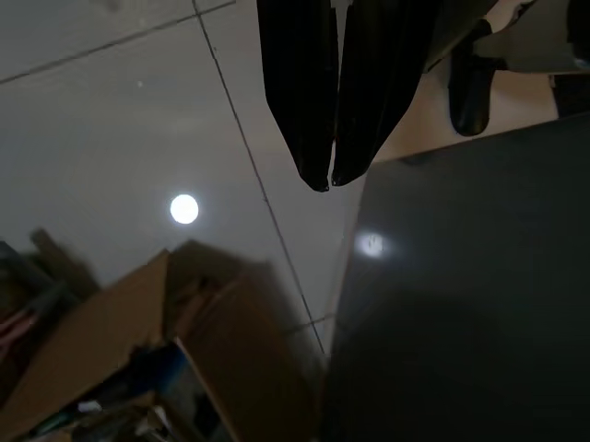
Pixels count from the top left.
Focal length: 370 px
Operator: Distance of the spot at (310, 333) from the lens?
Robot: about 76.9 centimetres
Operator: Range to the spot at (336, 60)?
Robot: about 7.1 centimetres
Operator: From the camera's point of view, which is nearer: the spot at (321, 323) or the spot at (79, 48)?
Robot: the spot at (79, 48)
